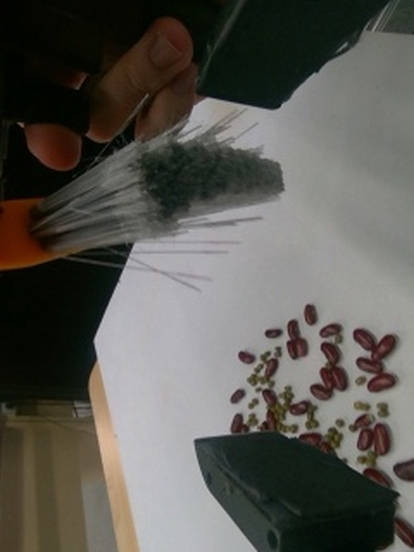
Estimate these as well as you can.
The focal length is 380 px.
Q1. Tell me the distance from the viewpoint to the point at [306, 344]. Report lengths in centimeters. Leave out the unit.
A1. 25.4

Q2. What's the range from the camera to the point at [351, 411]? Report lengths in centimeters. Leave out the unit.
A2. 21.4

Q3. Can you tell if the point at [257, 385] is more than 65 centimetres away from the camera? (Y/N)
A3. N

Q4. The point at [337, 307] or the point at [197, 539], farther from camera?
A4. point at [197, 539]

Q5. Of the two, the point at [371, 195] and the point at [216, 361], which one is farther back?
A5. point at [216, 361]

